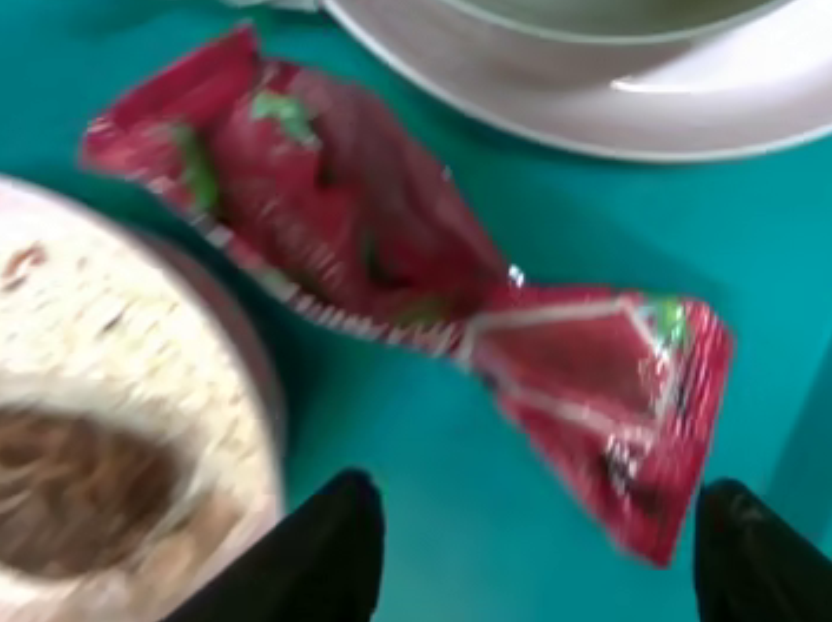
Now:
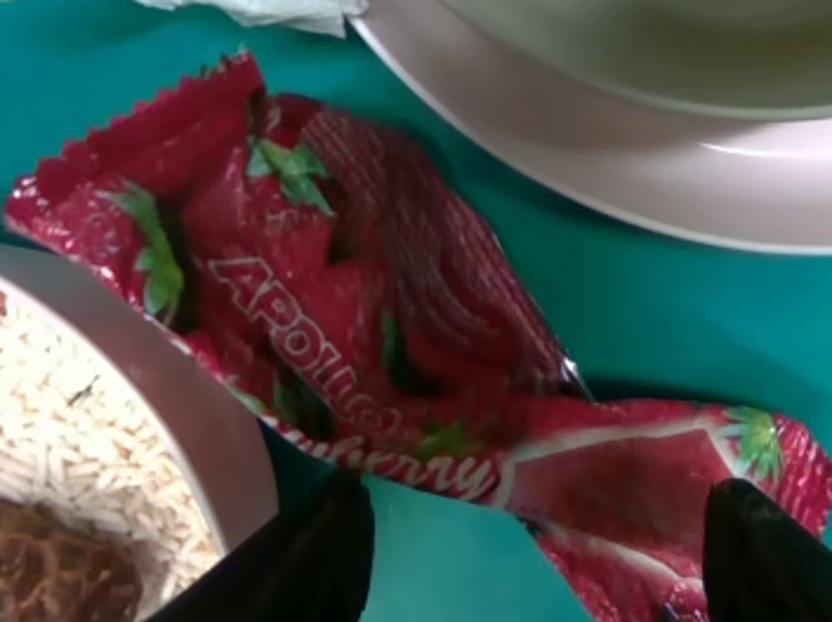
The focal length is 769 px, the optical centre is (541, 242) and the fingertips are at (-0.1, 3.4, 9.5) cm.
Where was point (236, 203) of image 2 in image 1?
[248, 137]
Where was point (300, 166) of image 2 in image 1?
[292, 109]
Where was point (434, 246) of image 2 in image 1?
[400, 177]
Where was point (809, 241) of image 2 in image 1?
[696, 148]
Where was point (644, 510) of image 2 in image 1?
[581, 371]
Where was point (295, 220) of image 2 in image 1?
[292, 150]
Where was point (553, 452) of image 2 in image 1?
[502, 321]
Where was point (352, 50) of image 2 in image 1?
[322, 24]
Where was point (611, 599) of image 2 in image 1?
[560, 445]
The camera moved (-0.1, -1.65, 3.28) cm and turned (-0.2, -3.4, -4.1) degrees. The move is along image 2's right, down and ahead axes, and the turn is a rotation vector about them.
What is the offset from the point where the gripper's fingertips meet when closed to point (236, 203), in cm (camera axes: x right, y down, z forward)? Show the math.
In image 1: (248, 137)
Lens distortion: small
With the camera's turn undone = (248, 137) rotated by (0.2, 3.4, 4.1) degrees = (307, 118)
Shift in y = 118 - 203 = -85 px
Pixels from centre = 118 - 242 = -124 px
Depth = (focal length * move down - pixels from centre * move ahead) / shift = (769 * (-1.65) - (-124) * 3.28) / (-85) = (-1268.85 - (-406.72)) / (-85) = -862.13 / (-85) = 10.1 cm
Right of the camera = (x - centre x) * depth / focal length = (236 - 541) * 10.1 / 769 = -4.0 cm
Down from the camera = (y - centre y) * depth / focal length = (203 - 242) * 10.1 / 769 = -0.5 cm
Offset = (right, down, depth) - fingertips = (-4.0, -0.5, 10.1) - (-0.1, 3.4, 9.5) = (-3.9, -3.9, 0.6) cm
Would the fingertips close on that exact spot? no
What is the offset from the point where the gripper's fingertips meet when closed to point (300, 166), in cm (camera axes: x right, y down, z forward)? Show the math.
In image 1: (292, 109)
Lens distortion: small
With the camera's turn undone = (292, 109) rotated by (0.2, 3.4, 4.1) degrees = (351, 93)
Shift in y = 93 - 166 = -73 px
Pixels from centre = 93 - 242 = -149 px
Depth = (focal length * move down - pixels from centre * move ahead) / shift = (769 * (-1.65) - (-149) * 3.28) / (-73) = (-1268.85 - (-488.72)) / (-73) = -780.13 / (-73) = 10.7 cm
Right of the camera = (x - centre x) * depth / focal length = (300 - 541) * 10.7 / 769 = -3.4 cm
Down from the camera = (y - centre y) * depth / focal length = (166 - 242) * 10.7 / 769 = -1.1 cm
Offset = (right, down, depth) - fingertips = (-3.4, -1.1, 10.7) - (-0.1, 3.4, 9.5) = (-3.3, -4.5, 1.2) cm
Would the fingertips close on that exact spot? no
